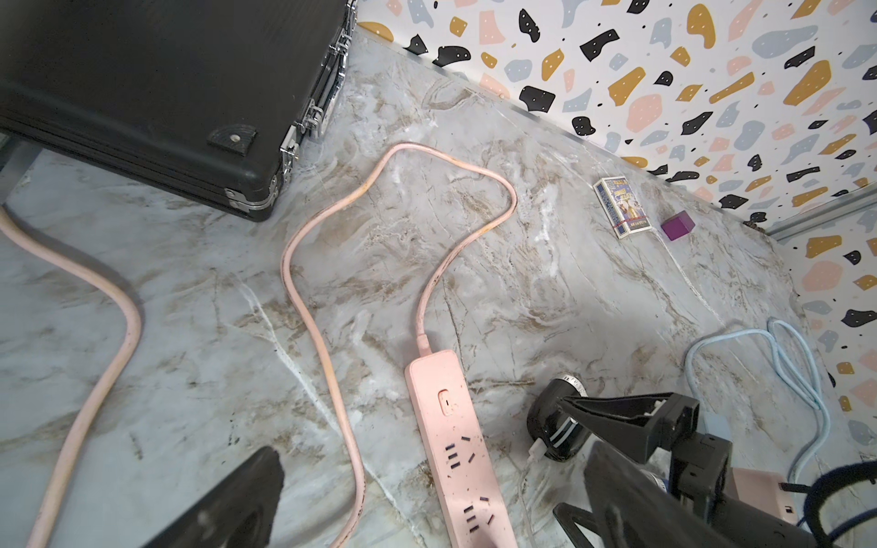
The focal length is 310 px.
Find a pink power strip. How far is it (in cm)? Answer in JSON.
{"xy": [473, 507], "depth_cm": 22.8}
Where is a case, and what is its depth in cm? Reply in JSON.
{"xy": [184, 94], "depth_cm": 21.2}
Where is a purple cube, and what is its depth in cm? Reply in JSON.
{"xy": [677, 225], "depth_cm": 48.8}
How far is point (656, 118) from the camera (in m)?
0.495
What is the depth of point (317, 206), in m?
0.290
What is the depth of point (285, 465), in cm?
21.7
